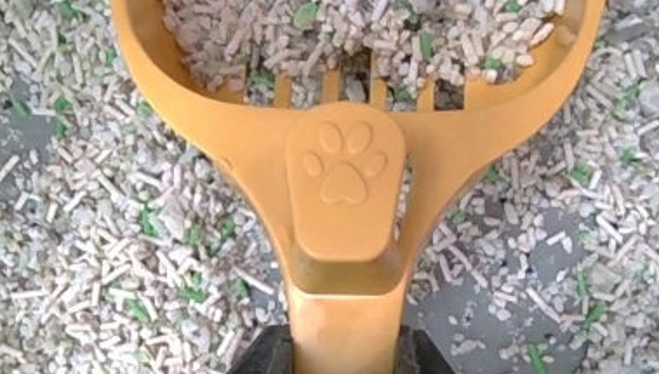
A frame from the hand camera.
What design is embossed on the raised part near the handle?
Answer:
A paw print
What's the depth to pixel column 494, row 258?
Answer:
Estimated at 7.8 inches.
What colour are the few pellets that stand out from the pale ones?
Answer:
Green
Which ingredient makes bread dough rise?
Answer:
Yeast
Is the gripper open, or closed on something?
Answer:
Closed on the handle
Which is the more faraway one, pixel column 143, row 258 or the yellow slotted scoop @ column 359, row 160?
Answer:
Pixel column 143, row 258 is the farther one.
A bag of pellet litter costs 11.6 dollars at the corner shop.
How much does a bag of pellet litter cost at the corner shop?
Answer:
11.6 dollars
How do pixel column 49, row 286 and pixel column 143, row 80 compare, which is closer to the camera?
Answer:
Pretty sure it's pixel column 143, row 80.
